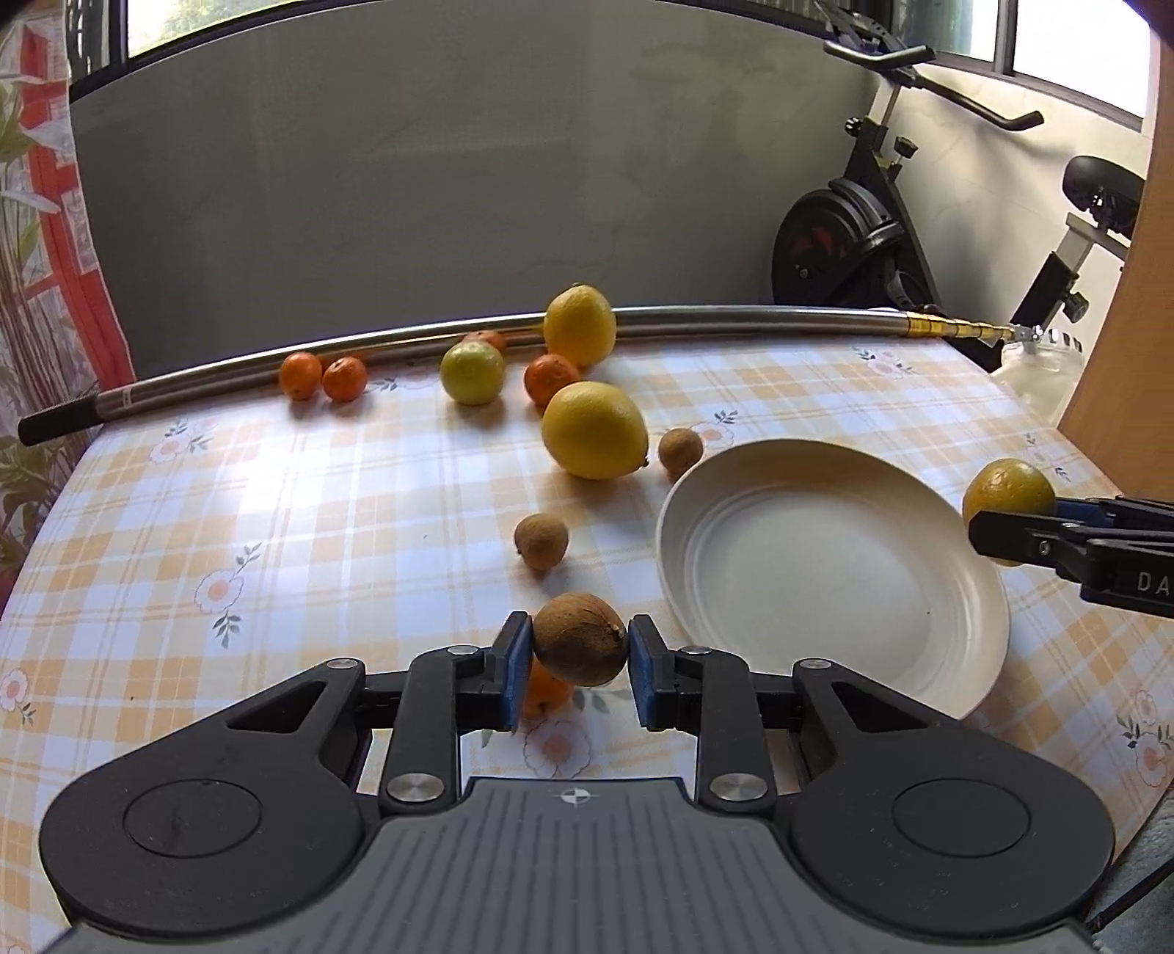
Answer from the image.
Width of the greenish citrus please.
46 mm.
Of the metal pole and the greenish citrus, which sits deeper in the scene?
The metal pole.
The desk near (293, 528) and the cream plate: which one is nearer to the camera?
The cream plate.
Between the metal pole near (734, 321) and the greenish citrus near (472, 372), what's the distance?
261 mm.
